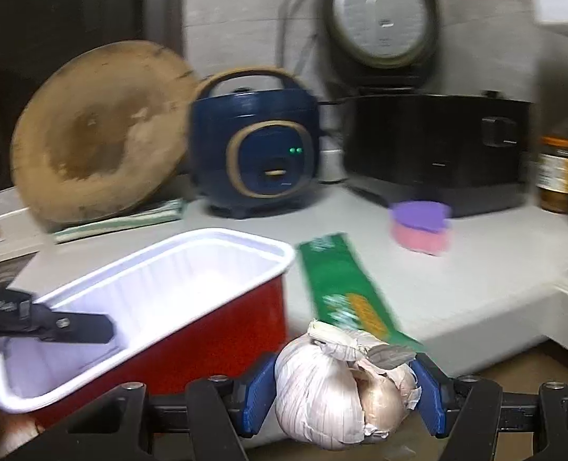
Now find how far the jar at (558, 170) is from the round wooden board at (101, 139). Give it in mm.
Approximately 738 mm.
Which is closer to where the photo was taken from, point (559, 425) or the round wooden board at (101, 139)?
point (559, 425)
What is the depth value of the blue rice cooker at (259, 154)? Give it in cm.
Approximately 51.7 cm.
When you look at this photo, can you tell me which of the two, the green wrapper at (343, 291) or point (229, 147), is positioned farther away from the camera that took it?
Point (229, 147) is more distant.
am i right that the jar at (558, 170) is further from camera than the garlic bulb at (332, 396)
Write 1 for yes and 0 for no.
1
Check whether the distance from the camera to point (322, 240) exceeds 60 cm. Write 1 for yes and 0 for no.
0
